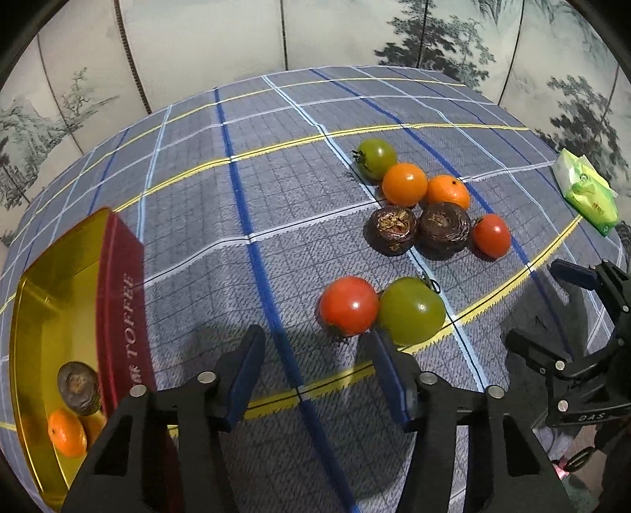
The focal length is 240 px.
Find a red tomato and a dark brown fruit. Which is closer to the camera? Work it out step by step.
Red tomato: at (349, 303), depth ~ 11.8 cm
Dark brown fruit: at (443, 223), depth ~ 14.5 cm
Comparison: 11.8 < 14.5
Answer: red tomato
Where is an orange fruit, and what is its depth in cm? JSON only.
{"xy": [404, 186], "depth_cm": 16.1}
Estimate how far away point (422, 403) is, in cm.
6.6
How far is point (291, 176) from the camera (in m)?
0.205
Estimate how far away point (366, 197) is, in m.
0.189
